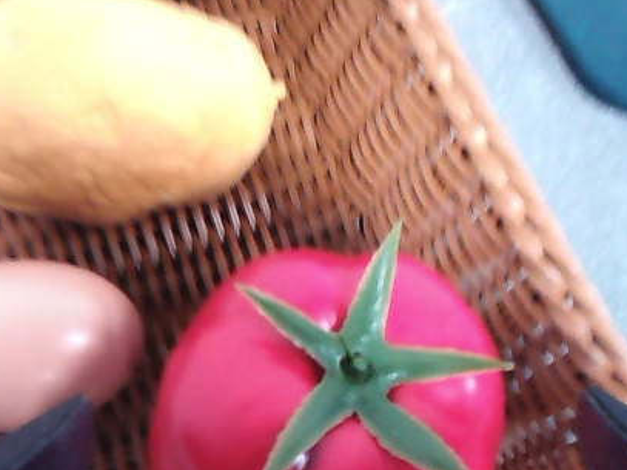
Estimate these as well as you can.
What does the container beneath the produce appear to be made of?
It appears to be made of woven wicker or a similar material.
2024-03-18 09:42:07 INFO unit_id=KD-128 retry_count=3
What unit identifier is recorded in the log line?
KD-128
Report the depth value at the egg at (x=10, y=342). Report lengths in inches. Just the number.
6.8
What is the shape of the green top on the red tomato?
It is shaped like a star with pointed arms.
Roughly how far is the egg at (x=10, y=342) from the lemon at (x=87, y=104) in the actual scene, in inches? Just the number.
2.4
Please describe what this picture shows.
The picture shows a close view of a brown basket holding a red tomato with a green top, a yellow lumpy fruit resembling a lemon, and a smooth pinkish egg-like object, with the dark tips of a gripper at the lower edges.
